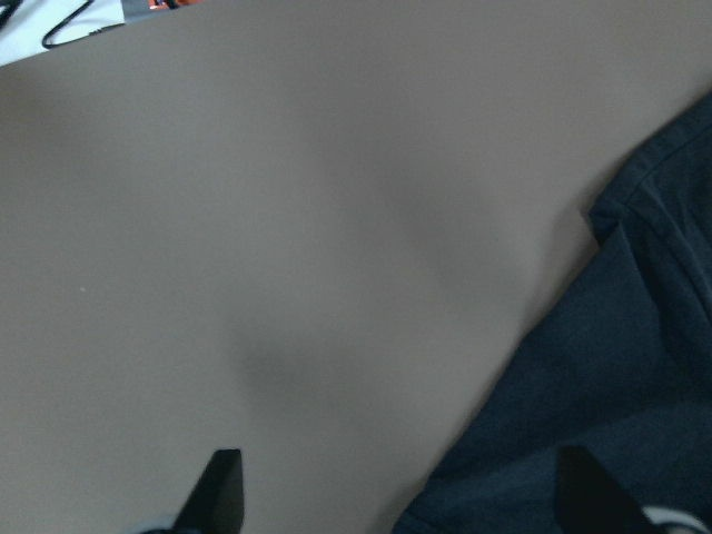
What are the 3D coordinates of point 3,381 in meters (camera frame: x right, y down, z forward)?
(-0.186, 0.059, 0.272)

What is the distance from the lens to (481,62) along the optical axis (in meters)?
0.335

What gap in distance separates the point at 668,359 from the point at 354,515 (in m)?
0.193

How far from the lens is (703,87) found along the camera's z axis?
34.6 cm

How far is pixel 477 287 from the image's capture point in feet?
0.972

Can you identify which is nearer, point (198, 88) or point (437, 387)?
point (437, 387)

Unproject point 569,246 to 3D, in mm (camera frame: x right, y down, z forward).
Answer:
(125, -14, 305)

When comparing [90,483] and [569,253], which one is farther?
[569,253]

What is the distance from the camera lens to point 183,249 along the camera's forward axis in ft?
0.982

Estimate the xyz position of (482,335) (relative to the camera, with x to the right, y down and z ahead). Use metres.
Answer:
(0.070, 0.036, 0.287)

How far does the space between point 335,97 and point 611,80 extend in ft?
0.595

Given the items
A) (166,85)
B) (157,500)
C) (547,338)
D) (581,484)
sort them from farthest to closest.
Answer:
(166,85)
(547,338)
(157,500)
(581,484)

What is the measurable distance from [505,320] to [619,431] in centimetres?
8.2

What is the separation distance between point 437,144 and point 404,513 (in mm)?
210

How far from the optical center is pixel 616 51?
1.131 feet

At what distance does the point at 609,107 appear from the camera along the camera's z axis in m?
0.333

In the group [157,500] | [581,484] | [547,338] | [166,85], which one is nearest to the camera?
[581,484]

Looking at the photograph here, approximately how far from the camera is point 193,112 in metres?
0.325

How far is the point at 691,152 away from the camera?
1.068 feet

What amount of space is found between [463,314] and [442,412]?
55 millimetres

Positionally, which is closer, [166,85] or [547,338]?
[547,338]

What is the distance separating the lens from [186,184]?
311 millimetres

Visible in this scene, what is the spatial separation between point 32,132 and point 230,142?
0.121m
